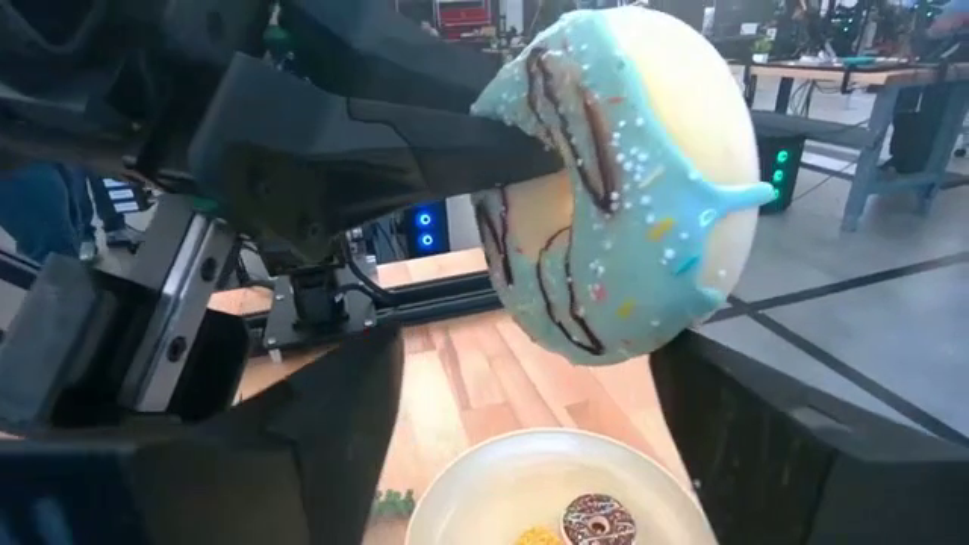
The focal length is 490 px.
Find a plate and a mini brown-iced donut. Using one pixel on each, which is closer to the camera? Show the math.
Plate: at (500, 485), depth ≈ 37.0 cm
Mini brown-iced donut: at (595, 520), depth ≈ 32.8 cm
Compare the depths: 32.8 < 37.0
Closer: mini brown-iced donut
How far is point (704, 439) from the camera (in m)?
0.088
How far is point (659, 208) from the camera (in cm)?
9.0
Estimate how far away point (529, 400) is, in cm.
46.8
